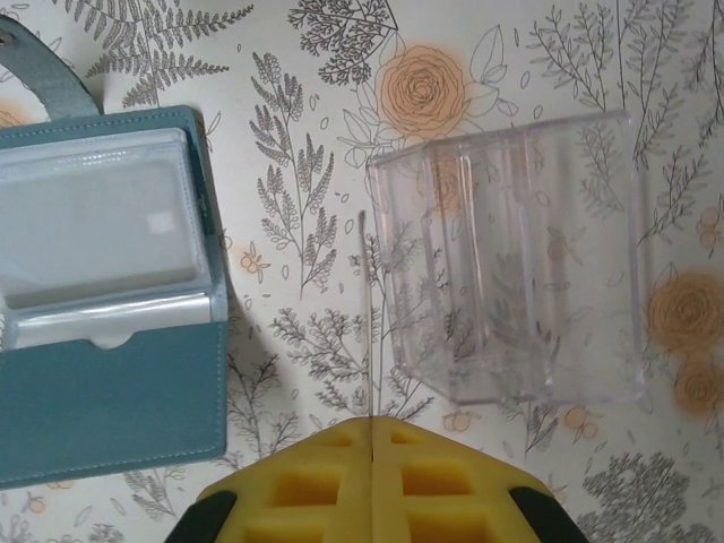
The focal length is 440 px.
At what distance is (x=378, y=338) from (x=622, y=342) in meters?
0.124

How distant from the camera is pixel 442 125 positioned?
20.2 centimetres

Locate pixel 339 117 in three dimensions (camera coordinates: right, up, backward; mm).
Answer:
(-11, 70, -199)

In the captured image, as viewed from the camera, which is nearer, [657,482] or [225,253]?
[225,253]

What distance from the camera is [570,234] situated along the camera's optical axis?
21.2 centimetres

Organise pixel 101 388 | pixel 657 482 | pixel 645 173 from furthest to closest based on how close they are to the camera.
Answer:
pixel 657 482 > pixel 645 173 > pixel 101 388

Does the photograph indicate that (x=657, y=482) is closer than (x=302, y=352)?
No

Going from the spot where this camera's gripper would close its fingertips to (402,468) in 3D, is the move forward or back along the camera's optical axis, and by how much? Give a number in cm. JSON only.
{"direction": "back", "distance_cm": 2.4}

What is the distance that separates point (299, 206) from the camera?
0.205m

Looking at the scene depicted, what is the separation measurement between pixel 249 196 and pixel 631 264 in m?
0.188

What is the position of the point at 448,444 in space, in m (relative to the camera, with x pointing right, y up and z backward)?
(0.015, -0.031, -0.078)

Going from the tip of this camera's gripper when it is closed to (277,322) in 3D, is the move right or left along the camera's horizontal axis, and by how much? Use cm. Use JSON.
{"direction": "left", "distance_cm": 4.3}

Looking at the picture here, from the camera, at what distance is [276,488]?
0.224 feet

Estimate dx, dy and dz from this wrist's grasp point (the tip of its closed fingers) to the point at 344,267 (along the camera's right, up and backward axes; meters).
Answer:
(-0.011, 0.037, -0.117)

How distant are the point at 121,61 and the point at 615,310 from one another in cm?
25.9

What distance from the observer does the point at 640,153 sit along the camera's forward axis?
0.682ft

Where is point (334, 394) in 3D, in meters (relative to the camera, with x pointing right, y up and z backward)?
(-0.015, -0.061, -0.219)

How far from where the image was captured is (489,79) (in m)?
0.200

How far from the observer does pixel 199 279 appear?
19.8 centimetres

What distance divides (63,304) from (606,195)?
0.256 m

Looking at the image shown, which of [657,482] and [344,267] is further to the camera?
[657,482]

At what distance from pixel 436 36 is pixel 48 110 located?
0.567ft

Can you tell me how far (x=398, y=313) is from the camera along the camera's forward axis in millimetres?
214

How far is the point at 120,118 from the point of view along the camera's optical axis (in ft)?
0.628

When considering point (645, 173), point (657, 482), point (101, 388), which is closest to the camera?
point (101, 388)

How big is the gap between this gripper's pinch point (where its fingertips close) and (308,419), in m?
0.136

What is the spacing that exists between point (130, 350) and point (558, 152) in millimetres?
214
